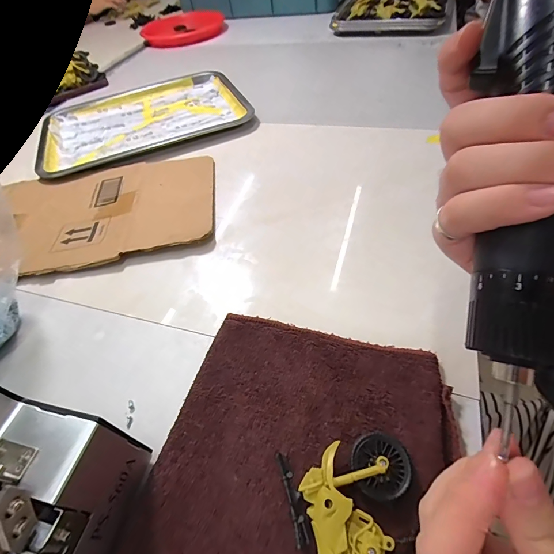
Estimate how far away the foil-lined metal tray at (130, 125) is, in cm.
60.9
